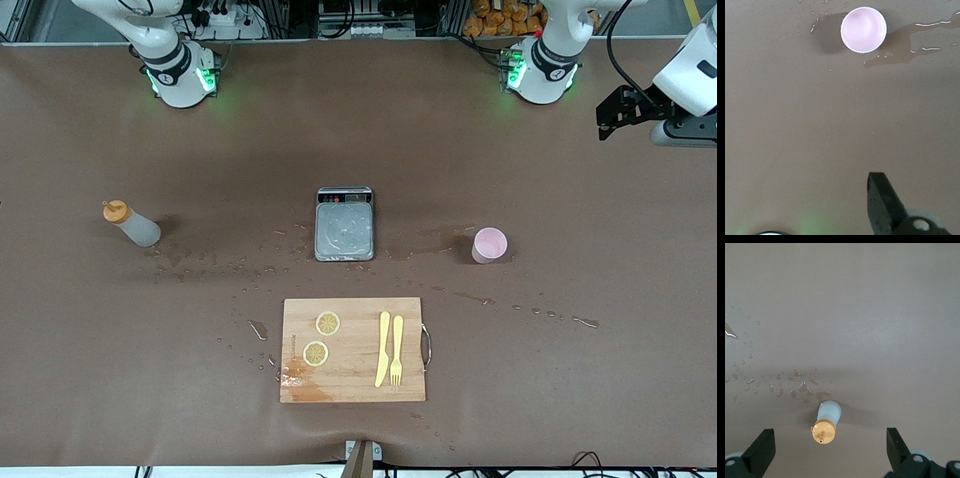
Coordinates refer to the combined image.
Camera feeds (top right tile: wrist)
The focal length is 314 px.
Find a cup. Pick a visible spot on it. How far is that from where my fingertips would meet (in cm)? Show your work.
Where the fingertips would meet: at (776, 189), depth ≈ 16.4 cm
Cup: at (863, 30), depth ≈ 57.2 cm
Forward = object depth − fingertip depth = 57.2 − 16.4 = 40.8 cm
Right of the fingertips ≈ 13.3 cm
Down from the fingertips ≈ -13.7 cm
Straight-line distance = √(forward² + right² + down²) = √(40.8² + 13.3² + (-13.7)²) = 45.0 cm
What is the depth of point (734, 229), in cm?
72.1
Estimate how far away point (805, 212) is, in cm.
70.3
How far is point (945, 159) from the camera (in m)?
0.662
